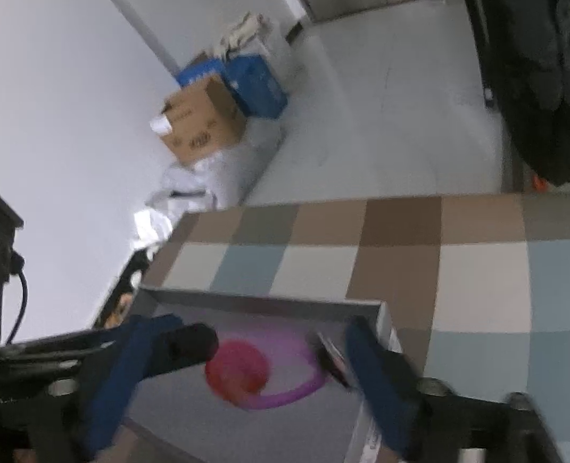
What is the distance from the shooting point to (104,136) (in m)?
0.952

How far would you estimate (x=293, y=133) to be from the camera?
1.204 meters

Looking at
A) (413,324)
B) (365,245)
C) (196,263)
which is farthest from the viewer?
(196,263)

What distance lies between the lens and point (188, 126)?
3.391ft

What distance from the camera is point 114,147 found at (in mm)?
988

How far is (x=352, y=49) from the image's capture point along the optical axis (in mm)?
1507

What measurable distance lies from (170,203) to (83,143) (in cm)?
36.7

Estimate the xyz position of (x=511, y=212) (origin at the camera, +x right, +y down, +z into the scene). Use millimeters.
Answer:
(161, -14, 191)

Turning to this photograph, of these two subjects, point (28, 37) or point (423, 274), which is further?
point (28, 37)

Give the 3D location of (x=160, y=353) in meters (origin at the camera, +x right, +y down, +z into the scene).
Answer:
(-0.048, 0.048, 0.116)

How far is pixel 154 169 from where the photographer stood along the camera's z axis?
112.8cm

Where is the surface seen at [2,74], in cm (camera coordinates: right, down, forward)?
(-82.4, -48.1, 62.1)

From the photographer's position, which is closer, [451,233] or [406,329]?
[406,329]

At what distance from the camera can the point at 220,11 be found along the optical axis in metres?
1.425

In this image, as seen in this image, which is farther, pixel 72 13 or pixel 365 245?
pixel 72 13

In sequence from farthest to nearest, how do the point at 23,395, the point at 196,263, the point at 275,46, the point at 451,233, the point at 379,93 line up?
the point at 275,46 > the point at 379,93 > the point at 196,263 > the point at 451,233 > the point at 23,395

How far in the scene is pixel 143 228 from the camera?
1052 mm

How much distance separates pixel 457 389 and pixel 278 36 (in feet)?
4.991

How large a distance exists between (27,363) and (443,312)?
21.7cm

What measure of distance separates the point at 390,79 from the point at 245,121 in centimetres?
60.7

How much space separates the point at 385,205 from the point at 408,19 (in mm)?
1831

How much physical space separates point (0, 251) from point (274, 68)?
4.539 feet

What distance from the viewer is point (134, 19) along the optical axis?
3.360 feet
